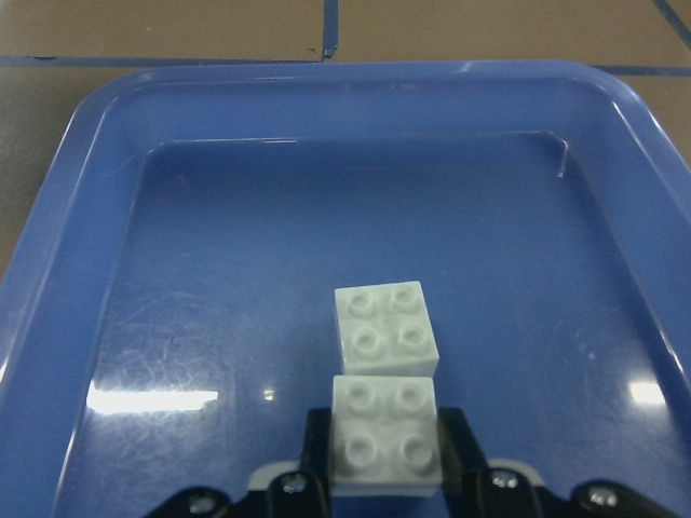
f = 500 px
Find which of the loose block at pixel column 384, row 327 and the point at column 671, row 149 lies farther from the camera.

the point at column 671, row 149

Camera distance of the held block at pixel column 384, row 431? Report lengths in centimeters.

about 15 cm

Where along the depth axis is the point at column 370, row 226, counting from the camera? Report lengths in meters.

about 0.23 m

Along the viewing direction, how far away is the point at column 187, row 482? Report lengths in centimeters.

about 16 cm

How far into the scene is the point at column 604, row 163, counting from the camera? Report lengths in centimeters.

about 24 cm

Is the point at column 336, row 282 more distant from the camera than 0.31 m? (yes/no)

no

